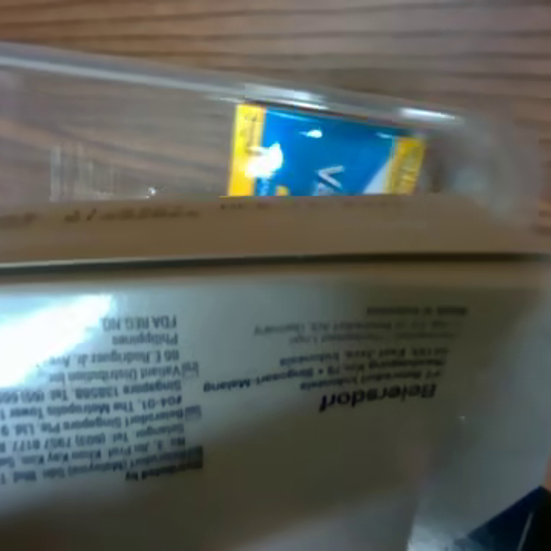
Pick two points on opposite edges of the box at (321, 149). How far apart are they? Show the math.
Physical size ≈ 8.4 cm
Endpoints: (231, 149), (424, 149)
Apparent size = 424 - 231 = 193 px
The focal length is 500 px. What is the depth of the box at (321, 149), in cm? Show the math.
Depth = focal length × physical size / apparent size = 500 × 8.4 / 193 = 21.8 cm
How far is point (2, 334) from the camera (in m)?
0.050
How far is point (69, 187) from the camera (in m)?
0.289
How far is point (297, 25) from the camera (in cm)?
23.5
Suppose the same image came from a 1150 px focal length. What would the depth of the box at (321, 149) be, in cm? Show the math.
Depth = focal length × physical size / apparent size = 1150 × 8.4 / 193 = 50.1 cm
